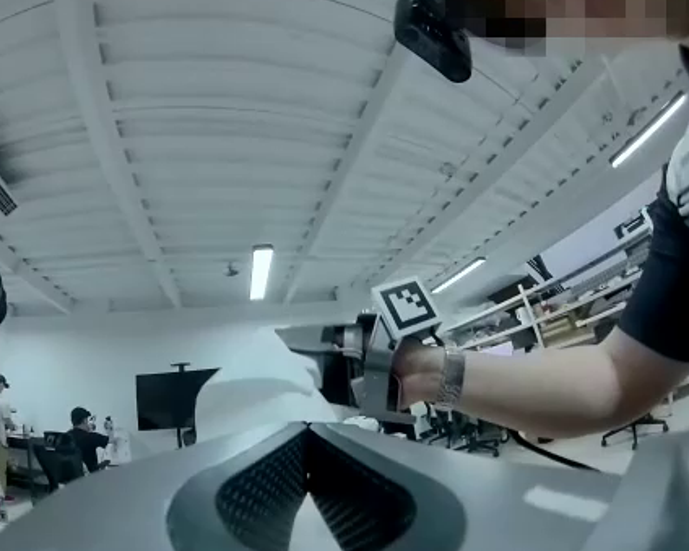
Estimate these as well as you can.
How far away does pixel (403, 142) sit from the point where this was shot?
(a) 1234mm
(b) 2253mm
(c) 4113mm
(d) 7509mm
(b)
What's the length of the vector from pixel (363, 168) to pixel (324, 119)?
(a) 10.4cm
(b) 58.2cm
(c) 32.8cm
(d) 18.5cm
(b)
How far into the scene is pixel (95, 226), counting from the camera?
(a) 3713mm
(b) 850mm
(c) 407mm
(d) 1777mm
(d)
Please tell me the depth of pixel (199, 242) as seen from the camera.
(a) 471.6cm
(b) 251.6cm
(b)
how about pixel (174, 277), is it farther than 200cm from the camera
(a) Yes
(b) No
(a)
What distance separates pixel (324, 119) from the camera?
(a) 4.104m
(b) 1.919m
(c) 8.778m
(b)
